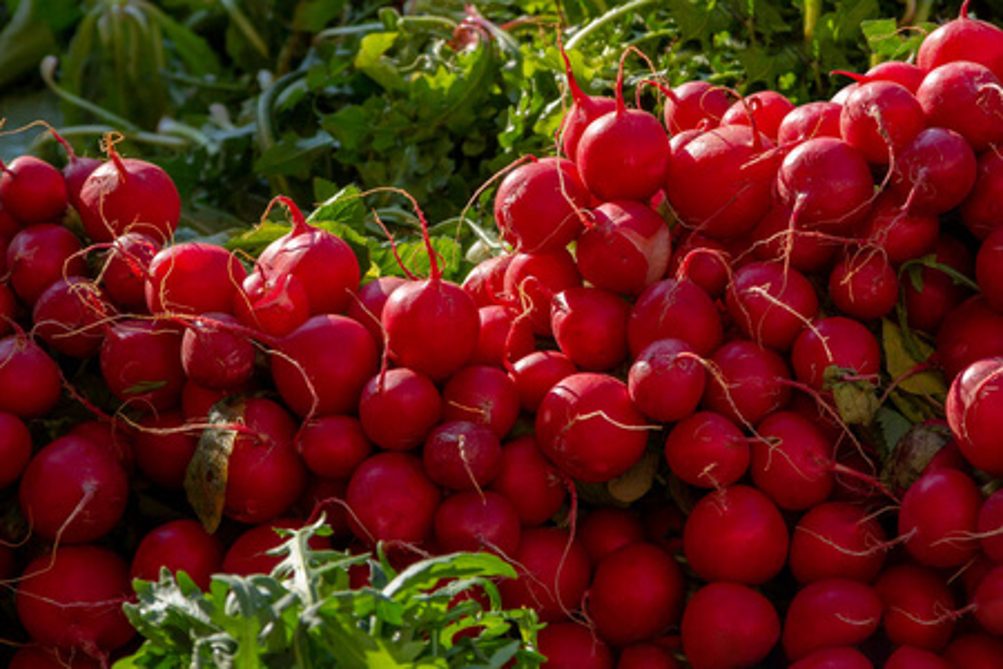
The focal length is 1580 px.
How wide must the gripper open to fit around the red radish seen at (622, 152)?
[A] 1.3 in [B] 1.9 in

[A]

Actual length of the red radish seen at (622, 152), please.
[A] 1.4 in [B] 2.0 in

[B]

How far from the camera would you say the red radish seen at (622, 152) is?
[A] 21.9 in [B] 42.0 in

[A]

